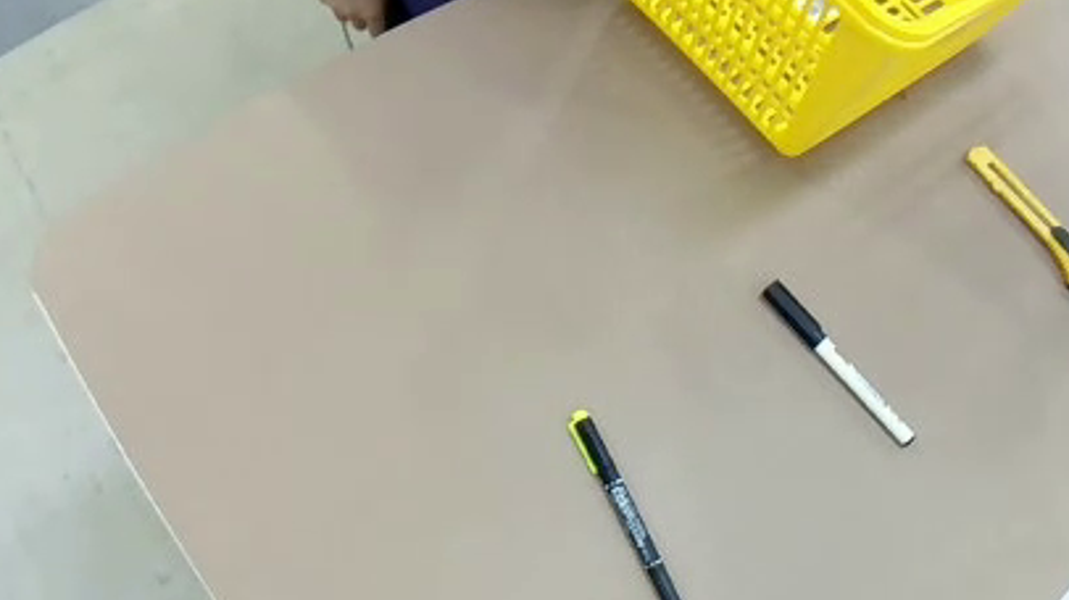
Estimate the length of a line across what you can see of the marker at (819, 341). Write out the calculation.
True size ≈ 13.7 cm
Edge pixels: (768, 286), (912, 440)
Apparent size = √((912 - 768)² + (440 - 286)²) = 211 px
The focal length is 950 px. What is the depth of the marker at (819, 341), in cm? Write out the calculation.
Distance from the camera = focal length × true size / apparent size = 950 × 13.7 / 211 = 61.7 cm
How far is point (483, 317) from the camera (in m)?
0.576
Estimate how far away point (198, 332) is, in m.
0.549
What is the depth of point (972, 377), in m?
0.613
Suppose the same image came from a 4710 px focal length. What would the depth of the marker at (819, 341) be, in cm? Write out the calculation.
Distance from the camera = focal length × true size / apparent size = 4710 × 13.7 / 211 = 305.8 cm
